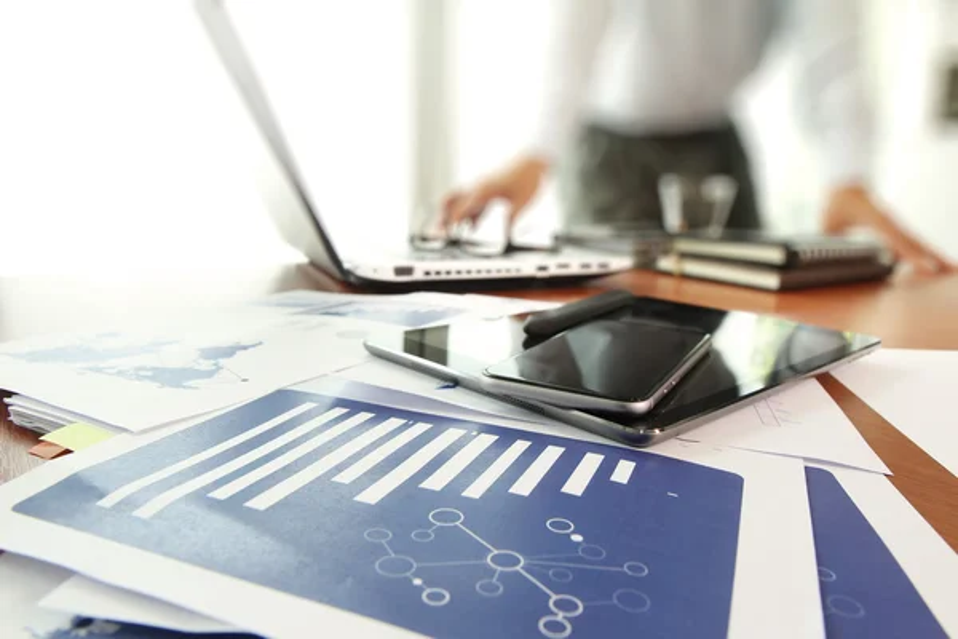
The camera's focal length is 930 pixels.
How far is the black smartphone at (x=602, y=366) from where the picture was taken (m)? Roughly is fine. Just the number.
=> 0.45
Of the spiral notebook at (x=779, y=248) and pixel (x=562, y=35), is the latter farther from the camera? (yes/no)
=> yes
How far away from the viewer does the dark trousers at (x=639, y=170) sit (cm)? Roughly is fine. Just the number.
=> 173
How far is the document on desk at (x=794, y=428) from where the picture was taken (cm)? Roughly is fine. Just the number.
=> 45
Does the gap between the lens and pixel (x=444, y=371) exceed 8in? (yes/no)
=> yes
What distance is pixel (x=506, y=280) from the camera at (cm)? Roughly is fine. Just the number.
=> 82
